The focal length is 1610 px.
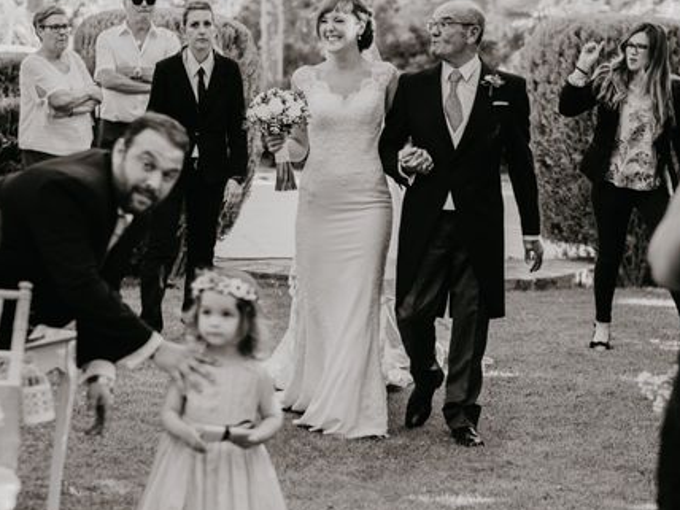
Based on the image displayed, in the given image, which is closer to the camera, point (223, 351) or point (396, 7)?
point (223, 351)

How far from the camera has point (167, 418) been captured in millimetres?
4784

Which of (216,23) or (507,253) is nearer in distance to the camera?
(216,23)

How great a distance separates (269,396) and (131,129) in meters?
0.93

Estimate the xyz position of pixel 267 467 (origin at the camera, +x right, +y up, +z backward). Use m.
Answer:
(-0.22, -0.64, -4.86)

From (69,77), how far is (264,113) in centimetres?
362

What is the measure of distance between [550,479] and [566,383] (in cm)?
235

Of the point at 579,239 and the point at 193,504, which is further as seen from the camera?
the point at 579,239

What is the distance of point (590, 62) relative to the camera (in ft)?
30.1

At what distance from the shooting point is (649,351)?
34.9 feet

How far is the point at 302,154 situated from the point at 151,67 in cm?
349

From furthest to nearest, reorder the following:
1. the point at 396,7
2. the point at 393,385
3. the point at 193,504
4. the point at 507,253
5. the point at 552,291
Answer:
1. the point at 396,7
2. the point at 507,253
3. the point at 552,291
4. the point at 393,385
5. the point at 193,504

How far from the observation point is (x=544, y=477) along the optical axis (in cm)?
717

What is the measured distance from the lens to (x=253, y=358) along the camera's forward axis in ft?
16.2

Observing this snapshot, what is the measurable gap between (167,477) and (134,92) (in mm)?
6764

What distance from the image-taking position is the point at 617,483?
7.08 m

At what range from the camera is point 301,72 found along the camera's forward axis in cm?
822

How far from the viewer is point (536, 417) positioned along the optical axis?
8.47 m

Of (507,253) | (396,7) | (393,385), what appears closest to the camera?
(393,385)

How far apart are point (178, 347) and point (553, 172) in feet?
34.4

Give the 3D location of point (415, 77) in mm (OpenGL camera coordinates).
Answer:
(366, 861, -7832)

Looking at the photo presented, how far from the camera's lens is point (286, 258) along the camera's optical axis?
608 inches

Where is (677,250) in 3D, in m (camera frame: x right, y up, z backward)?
(0.72, 0.01, -3.43)
